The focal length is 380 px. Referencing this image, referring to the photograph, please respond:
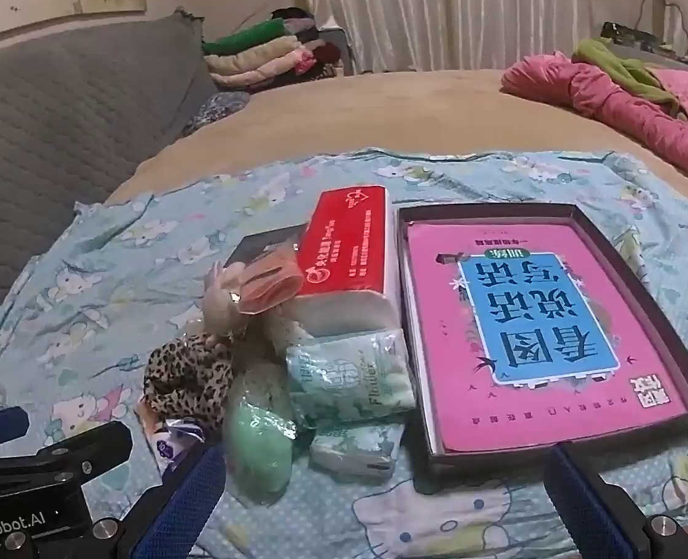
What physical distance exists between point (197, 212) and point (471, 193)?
0.45 metres

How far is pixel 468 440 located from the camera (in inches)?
8.79

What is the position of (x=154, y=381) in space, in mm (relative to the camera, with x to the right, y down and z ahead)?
(-158, 77, 278)

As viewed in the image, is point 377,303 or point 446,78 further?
point 446,78

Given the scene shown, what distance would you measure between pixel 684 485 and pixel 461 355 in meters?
0.21

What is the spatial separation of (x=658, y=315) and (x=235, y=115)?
4.633 ft

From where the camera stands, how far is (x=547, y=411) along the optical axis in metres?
0.23

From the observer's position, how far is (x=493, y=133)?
74.5 cm

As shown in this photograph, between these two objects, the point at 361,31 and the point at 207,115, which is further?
the point at 361,31

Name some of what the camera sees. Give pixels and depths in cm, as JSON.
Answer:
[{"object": "open box", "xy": [669, 357], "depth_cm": 23.2}, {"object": "scrunchie", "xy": [188, 376], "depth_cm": 27.0}]

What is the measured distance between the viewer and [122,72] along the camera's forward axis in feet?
3.35

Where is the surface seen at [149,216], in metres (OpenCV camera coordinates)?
(-0.378, -0.133, 0.671)

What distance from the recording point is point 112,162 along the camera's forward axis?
37.16 inches

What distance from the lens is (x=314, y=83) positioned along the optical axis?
1.67 metres

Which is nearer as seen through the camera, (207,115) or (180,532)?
(180,532)

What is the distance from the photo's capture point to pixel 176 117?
4.342 ft

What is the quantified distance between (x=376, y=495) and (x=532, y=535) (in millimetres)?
104

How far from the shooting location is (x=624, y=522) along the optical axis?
0.178ft
